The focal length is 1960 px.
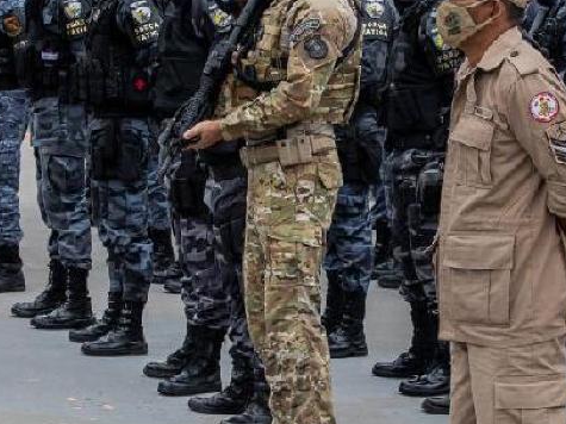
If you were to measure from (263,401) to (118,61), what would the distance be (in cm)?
243

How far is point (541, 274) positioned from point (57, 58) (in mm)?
6131

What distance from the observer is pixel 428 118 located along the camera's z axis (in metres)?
10.3

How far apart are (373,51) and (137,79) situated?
49.7 inches

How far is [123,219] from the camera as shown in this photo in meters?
10.7

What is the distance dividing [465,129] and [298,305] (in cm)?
176

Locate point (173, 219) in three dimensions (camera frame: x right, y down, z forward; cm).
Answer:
(-52, 4, 928)

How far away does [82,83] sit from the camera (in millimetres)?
10623

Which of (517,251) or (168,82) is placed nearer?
(517,251)

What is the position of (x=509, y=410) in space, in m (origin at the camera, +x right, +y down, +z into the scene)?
(0.69, 0.61, 5.97)

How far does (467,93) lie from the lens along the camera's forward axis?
6274 mm

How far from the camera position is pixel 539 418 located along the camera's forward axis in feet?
19.6

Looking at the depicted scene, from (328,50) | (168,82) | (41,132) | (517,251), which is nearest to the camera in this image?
(517,251)

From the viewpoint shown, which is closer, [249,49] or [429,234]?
[249,49]

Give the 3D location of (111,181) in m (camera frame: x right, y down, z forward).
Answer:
(-0.94, -0.17, 10.75)

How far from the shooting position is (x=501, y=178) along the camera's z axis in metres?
6.08

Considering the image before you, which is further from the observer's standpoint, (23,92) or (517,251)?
(23,92)

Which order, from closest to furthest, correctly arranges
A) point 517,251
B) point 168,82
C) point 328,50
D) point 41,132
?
point 517,251
point 328,50
point 168,82
point 41,132

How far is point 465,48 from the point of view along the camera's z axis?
20.6 ft

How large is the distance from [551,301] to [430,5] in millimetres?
4535

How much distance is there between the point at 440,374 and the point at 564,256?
12.4 feet

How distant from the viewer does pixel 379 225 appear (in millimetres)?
13882

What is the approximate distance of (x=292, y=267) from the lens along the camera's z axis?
7.74 meters
